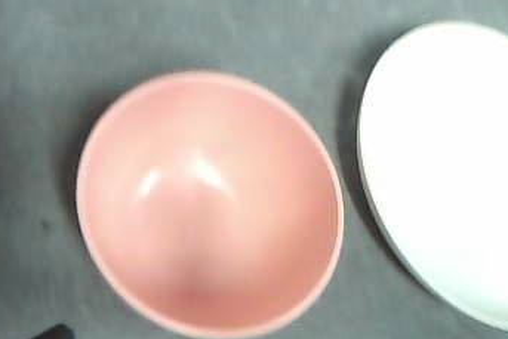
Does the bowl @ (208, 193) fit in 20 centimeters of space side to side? Yes.
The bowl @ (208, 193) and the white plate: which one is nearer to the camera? The bowl.
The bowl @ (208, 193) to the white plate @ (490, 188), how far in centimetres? 19.2 centimeters.
